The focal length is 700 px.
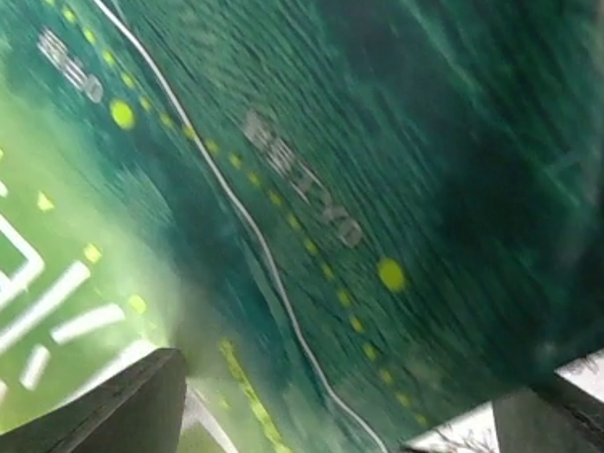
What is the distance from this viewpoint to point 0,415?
0.164 m

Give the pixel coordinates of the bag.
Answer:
(329, 97)

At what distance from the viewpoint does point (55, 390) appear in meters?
0.160

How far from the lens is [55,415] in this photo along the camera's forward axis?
106 mm

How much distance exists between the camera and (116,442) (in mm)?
107

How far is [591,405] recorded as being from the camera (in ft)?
0.341

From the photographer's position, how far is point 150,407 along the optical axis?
0.125 meters
